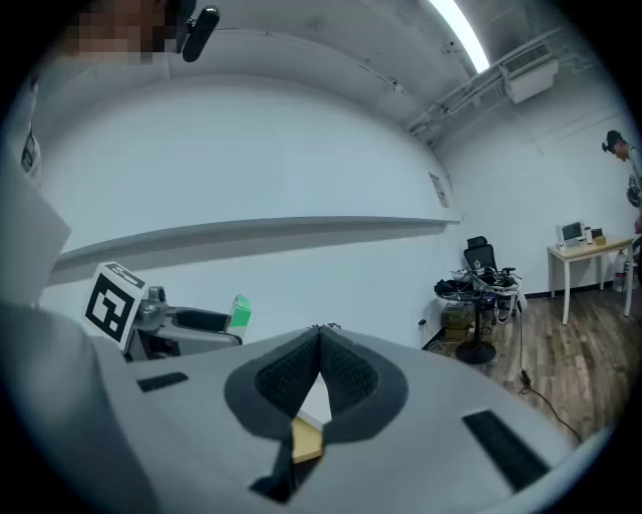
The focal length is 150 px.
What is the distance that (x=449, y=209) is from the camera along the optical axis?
1.821 meters

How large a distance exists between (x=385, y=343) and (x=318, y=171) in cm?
101.0

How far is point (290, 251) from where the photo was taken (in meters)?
0.899

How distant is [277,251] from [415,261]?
134.6 cm

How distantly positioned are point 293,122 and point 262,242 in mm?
903

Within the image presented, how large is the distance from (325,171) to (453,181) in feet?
8.783

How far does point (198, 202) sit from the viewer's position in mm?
586

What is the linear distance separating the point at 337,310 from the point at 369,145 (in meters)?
1.463

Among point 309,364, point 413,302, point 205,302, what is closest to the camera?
point 309,364

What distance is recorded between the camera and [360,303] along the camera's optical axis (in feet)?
3.432

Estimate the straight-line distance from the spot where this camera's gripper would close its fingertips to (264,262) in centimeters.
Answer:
78.5

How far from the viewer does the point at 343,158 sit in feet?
3.362

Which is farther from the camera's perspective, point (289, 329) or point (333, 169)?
point (333, 169)

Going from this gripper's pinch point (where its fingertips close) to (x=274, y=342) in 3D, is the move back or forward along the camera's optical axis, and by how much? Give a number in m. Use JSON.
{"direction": "back", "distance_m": 0.025}

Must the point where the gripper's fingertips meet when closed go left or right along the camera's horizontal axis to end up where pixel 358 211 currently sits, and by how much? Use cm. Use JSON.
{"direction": "right", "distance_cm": 25.6}

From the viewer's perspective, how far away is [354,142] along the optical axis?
3.700 ft

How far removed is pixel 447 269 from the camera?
1745 millimetres

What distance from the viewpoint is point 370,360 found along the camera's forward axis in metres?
0.062

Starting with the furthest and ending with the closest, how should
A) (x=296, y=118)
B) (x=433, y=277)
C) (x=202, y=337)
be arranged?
(x=433, y=277) → (x=296, y=118) → (x=202, y=337)

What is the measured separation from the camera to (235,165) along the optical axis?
68.7 cm

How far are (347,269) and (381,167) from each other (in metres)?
0.976

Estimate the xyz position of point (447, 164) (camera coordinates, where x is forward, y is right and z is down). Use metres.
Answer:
(2.047, 2.308, -1.628)

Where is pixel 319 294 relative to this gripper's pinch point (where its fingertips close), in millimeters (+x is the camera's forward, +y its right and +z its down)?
(824, -5, 206)

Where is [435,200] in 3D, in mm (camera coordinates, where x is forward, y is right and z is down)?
(1622, 1472, -682)

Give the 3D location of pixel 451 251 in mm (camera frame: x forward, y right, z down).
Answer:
(1898, 1993, -28)

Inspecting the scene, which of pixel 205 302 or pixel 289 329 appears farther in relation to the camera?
pixel 289 329
